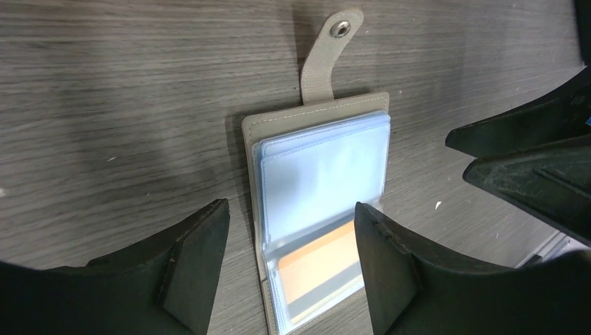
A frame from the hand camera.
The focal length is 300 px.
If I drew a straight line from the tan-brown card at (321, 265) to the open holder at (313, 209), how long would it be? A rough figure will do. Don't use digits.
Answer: four centimetres
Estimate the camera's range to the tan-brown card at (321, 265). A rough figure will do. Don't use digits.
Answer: twenty centimetres
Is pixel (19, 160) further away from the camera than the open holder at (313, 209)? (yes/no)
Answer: no
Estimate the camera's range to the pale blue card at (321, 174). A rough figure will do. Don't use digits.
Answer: eighteen centimetres
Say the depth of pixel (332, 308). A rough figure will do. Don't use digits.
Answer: twenty-four centimetres
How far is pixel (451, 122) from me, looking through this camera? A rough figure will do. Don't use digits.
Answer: twenty-seven centimetres
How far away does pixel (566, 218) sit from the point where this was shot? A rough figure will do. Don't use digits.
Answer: eighteen centimetres
